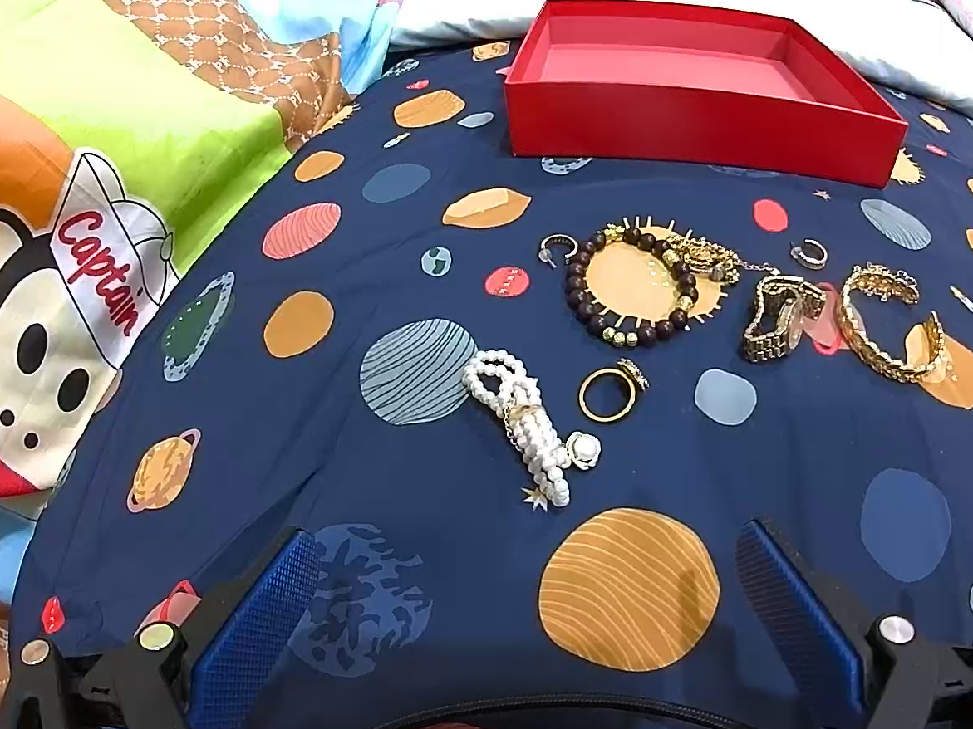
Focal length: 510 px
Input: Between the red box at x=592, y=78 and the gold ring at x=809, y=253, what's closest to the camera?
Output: gold ring
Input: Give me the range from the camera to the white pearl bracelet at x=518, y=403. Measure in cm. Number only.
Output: 17.2
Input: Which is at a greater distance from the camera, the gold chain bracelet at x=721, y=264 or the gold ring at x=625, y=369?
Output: gold chain bracelet
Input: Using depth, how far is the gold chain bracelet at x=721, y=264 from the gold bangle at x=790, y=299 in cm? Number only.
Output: 3.7
